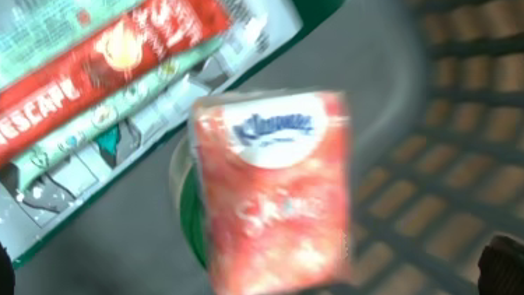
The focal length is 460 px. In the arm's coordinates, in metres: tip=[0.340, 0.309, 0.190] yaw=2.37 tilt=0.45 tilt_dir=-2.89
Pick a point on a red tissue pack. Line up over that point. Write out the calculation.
Red tissue pack: at (273, 193)
Going straight down, the gripper lands at: (200, 187)
Offset right in the image: about 0.025 m
Offset up in the image: about -0.003 m
Image right, in the arm's axes = (cos(yaw), sin(yaw)) = (cos(2.37), sin(2.37)) = (-0.717, 0.697)
Image up, in the arm's axes = (-sin(yaw), cos(yaw)) = (-0.697, -0.717)
Move = offset right * image right + offset up * image up = 0.025 * (-0.717, 0.697) + (-0.003) * (-0.697, -0.717) = (-0.016, 0.020) m
Target = tip + move = (0.340, 0.309) + (-0.016, 0.020) = (0.324, 0.329) m
Distance to move = sqrt((-0.016)^2 + 0.020^2) = 0.026 m
Already lined up (within 0.02 m)? 0.026 >= 0.02, so no
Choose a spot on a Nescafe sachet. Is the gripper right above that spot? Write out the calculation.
Nescafe sachet: at (66, 102)
Going straight down, the gripper lands at: (200, 187)
Offset right in the image: about -0.051 m
Offset up in the image: about 0.025 m
Image right, in the arm's axes = (cos(yaw), sin(yaw)) = (cos(2.37), sin(2.37)) = (-0.717, 0.697)
Image up, in the arm's axes = (-sin(yaw), cos(yaw)) = (-0.697, -0.717)
Move = offset right * image right + offset up * image up = -0.051 * (-0.717, 0.697) + 0.025 * (-0.697, -0.717) = (0.019, -0.053) m
Target = tip + move = (0.340, 0.309) + (0.019, -0.053) = (0.359, 0.256) m
Distance to move = sqrt(0.019^2 + (-0.053)^2) = 0.056 m
Lined up (within 0.02 m)? 0.056 >= 0.02, so no
